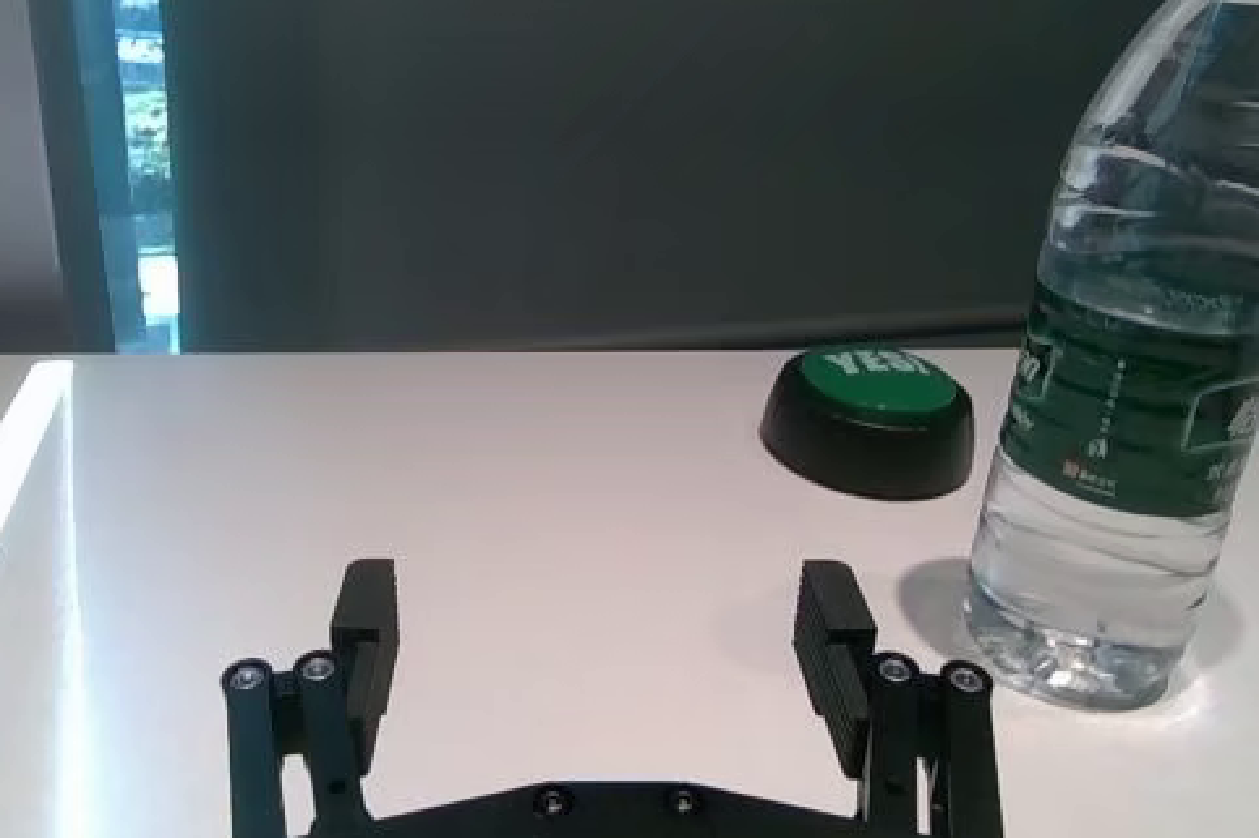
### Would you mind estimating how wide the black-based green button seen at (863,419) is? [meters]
~0.081 m

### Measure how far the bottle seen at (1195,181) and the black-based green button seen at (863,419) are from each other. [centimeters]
~17.3 cm

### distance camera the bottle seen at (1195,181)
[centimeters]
~24.6 cm

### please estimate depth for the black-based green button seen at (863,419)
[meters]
~0.399 m

